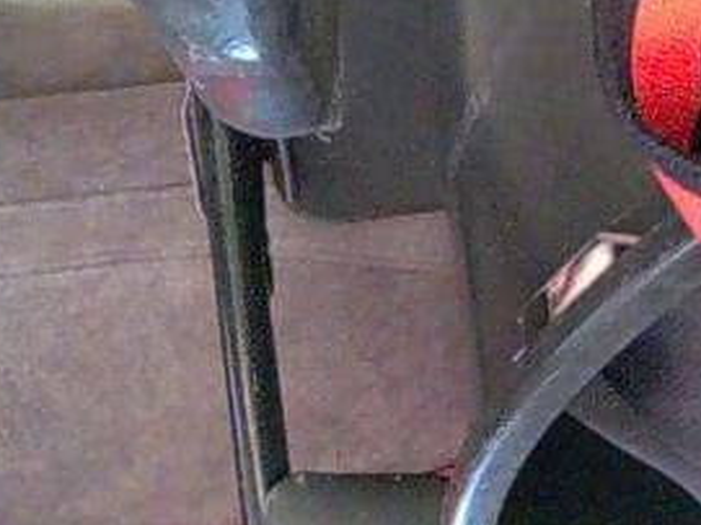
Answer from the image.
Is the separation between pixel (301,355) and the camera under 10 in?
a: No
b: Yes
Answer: a
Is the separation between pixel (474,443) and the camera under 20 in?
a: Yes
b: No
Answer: a
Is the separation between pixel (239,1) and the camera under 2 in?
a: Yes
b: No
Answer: b
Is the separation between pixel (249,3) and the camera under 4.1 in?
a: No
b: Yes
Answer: b
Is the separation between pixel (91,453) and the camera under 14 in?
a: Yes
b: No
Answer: b
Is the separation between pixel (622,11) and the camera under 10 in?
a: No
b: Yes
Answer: b
